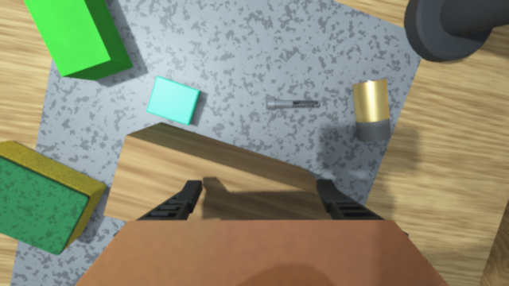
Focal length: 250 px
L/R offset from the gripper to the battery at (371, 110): right 11.3 centimeters
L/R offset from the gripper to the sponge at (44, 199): left 19.3 centimeters
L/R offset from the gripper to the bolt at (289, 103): right 3.2 centimeters
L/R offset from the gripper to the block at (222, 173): left 2.6 centimeters
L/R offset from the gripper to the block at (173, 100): left 8.1 centimeters
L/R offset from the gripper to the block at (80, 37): left 14.0 centimeters
